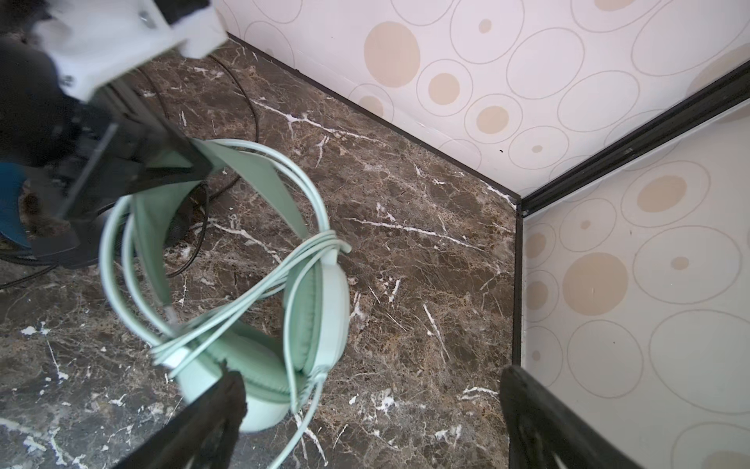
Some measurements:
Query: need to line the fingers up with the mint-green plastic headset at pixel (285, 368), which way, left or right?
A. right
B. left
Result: B.
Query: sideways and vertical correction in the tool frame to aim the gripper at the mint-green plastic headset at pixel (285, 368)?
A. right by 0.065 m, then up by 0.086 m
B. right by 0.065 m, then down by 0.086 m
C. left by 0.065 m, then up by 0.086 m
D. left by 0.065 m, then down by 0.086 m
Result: D.
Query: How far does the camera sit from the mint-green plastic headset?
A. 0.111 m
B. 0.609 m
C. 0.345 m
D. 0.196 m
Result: D.
